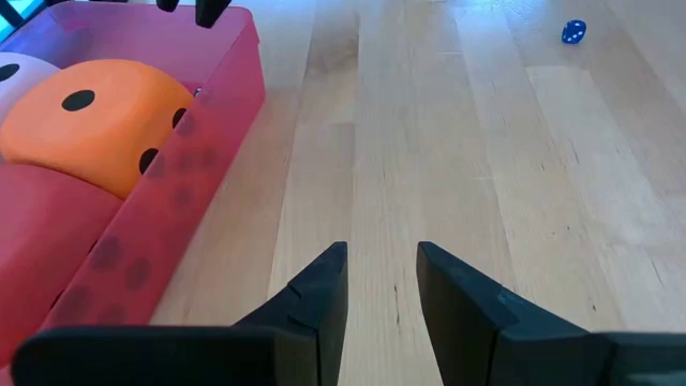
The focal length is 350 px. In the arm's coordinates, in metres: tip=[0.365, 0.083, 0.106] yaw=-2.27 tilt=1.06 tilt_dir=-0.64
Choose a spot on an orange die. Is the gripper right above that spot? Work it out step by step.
Orange die: pixel (89, 124)
Where the gripper would land: (386, 348)
Offset right in the picture ≈ -0.138 m
Offset up in the picture ≈ 0.081 m
Picture right, in the arm's axes = (cos(yaw), sin(yaw)) = (cos(-2.27), sin(-2.27)) = (-0.644, -0.765)
Picture up, in the arm's axes = (-sin(yaw), cos(yaw)) = (0.765, -0.644)
Move = offset right * picture right + offset up * picture up = -0.138 * (-0.644, -0.765) + 0.081 * (0.765, -0.644) = (0.151, 0.053) m
Goal = tip + move = (0.365, 0.083) + (0.151, 0.053) = (0.516, 0.136) m
Distance to move = sqrt(0.151^2 + 0.053^2) = 0.160 m
Lined up (within 0.02 m)? 0.160 >= 0.02, so no
